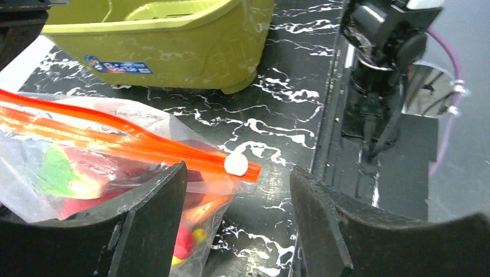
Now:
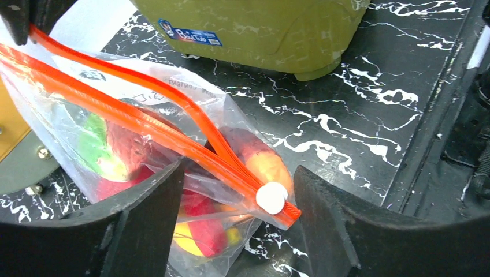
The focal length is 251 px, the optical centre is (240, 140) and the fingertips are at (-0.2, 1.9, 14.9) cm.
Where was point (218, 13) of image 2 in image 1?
[142, 43]
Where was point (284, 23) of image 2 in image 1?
[203, 47]
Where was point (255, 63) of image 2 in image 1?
[186, 85]
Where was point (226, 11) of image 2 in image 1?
[150, 41]
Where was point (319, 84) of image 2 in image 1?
[243, 94]
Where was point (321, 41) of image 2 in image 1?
[237, 59]
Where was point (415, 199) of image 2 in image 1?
[330, 170]
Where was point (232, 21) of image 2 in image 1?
[157, 50]
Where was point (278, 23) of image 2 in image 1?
[199, 47]
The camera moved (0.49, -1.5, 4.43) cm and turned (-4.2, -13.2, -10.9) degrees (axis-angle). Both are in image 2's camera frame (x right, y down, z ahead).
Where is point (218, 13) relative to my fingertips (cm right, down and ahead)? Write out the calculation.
In image 1: (142, 43)
Lens distortion: small
Corrected for the turn = (142, 43) rotated by (4.2, 13.2, 10.9) degrees = (223, 16)
Shift in x = 223 − 218 = 5 px, too small to triangulate
Depth ≈ 29.8 cm
Right of the camera ≈ -2.6 cm
Down from the camera ≈ -15.3 cm
Offset = (right, down, depth) − fingertips = (-2.6, -15.3, 29.8) − (-0.2, 1.9, 14.9) = (-2.4, -17.2, 14.9) cm
Is that point where the fingertips would close? no
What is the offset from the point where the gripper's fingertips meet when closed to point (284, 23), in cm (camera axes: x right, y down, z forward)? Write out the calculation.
In image 1: (203, 47)
Lens distortion: small
Corrected for the turn = (203, 47) rotated by (4.2, 13.2, 10.9) degrees = (281, 25)
Shift in x = 281 − 284 = -3 px, too small to triangulate
Depth ≈ 27.2 cm
Right of the camera ≈ 4.7 cm
Down from the camera ≈ -12.9 cm
Offset = (right, down, depth) − fingertips = (4.7, -12.9, 27.2) − (-0.2, 1.9, 14.9) = (4.9, -14.8, 12.3) cm
Is that point where the fingertips would close? no
